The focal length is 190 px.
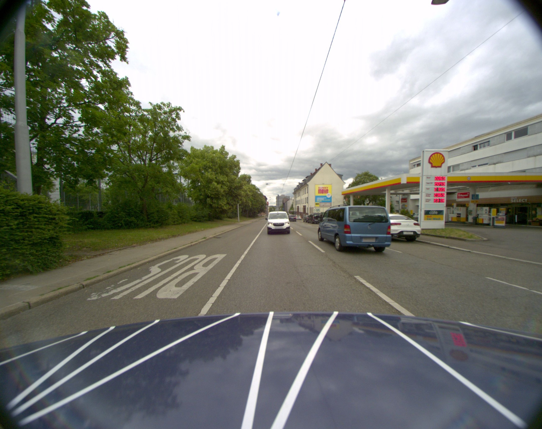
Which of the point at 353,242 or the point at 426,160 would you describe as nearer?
the point at 353,242

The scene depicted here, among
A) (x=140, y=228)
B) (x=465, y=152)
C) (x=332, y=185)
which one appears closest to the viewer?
(x=140, y=228)

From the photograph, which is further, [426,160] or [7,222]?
[426,160]

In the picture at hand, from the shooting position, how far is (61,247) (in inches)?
218

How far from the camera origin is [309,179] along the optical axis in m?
58.2

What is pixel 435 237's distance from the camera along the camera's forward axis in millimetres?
12246

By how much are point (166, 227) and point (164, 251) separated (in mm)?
9245

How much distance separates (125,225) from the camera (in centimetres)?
1326

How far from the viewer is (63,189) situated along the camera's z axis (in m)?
9.49

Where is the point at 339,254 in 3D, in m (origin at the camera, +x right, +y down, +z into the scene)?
(2.85, 1.61, 8.07)

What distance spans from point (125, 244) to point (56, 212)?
434 cm

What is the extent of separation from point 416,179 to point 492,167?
20.3 meters

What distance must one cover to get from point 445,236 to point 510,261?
5.49 metres

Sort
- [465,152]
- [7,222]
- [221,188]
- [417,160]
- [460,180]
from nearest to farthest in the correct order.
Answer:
[7,222] → [460,180] → [221,188] → [465,152] → [417,160]

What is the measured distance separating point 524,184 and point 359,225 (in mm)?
28958

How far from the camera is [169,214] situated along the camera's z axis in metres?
15.1

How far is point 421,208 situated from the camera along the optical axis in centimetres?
1427

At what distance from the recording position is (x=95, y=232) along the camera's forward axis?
12231mm

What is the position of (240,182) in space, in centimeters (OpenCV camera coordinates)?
(-447, -485, 2694)

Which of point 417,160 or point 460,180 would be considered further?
point 417,160

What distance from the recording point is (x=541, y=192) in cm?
2077

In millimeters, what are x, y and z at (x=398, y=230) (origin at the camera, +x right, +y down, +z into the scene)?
(3972, 432, 5996)

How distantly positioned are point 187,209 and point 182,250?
13.4 meters
